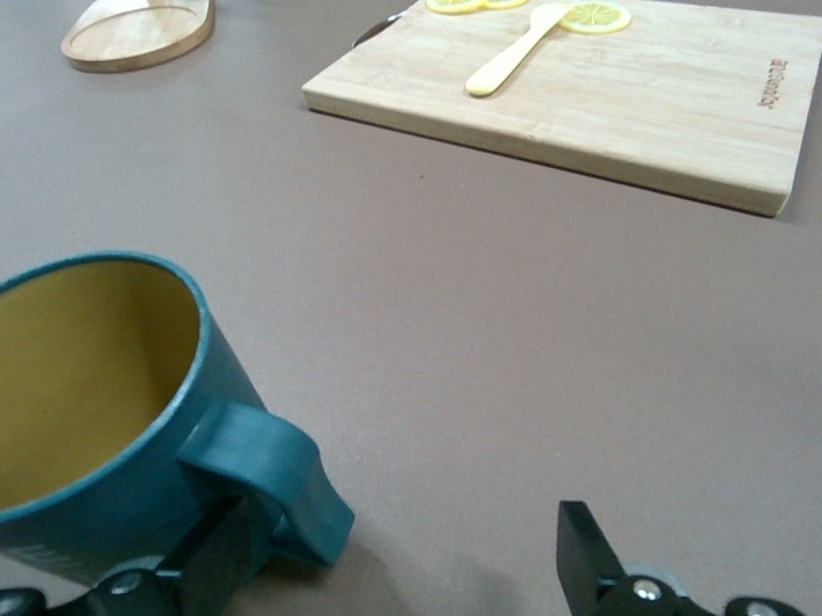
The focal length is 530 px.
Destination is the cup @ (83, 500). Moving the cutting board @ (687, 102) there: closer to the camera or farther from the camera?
closer
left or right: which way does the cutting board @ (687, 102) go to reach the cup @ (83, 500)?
left
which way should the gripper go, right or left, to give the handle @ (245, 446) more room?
right
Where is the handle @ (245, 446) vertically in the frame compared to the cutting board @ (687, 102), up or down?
down
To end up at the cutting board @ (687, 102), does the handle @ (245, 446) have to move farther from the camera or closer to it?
farther
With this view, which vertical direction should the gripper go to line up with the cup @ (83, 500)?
up
